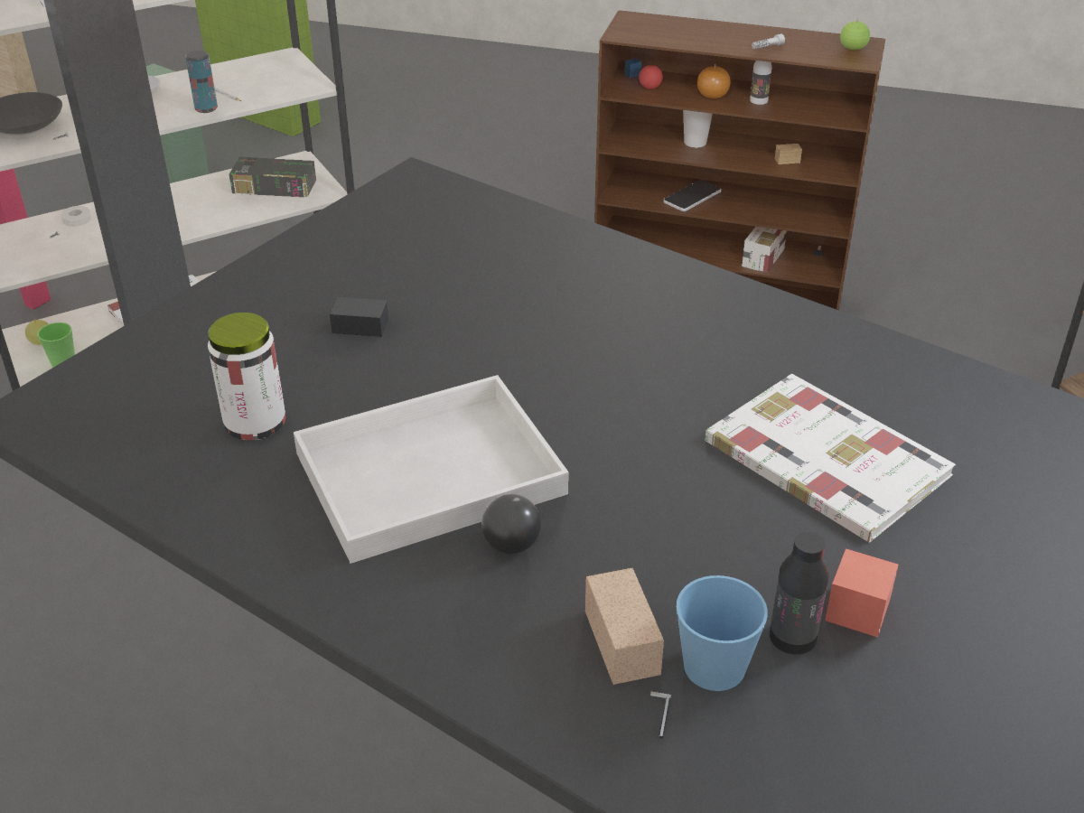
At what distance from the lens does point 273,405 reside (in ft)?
5.21

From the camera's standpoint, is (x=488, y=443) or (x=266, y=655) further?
(x=266, y=655)

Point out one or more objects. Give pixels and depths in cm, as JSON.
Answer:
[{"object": "ball", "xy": [511, 523], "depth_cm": 140.9}, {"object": "tray", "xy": [426, 465], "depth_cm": 156.6}]

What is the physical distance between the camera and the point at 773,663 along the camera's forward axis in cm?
132.7

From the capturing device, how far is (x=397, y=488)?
1.53 meters

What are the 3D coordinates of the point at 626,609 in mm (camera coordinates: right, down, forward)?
(86, 207, 1313)

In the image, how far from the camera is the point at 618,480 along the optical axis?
5.084ft

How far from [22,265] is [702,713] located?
2314 mm

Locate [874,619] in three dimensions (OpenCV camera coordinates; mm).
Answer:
(347, 222, 1342)

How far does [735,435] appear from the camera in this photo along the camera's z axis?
1587 millimetres

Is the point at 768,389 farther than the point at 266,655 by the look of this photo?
No

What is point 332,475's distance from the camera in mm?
1552

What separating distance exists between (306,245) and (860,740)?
1.14 metres

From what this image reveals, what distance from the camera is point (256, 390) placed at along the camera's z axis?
1.56 meters

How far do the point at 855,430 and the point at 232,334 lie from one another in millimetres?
769

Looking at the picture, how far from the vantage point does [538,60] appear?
15.324ft

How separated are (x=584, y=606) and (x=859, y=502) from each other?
355 millimetres

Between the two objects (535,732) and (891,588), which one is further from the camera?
(891,588)
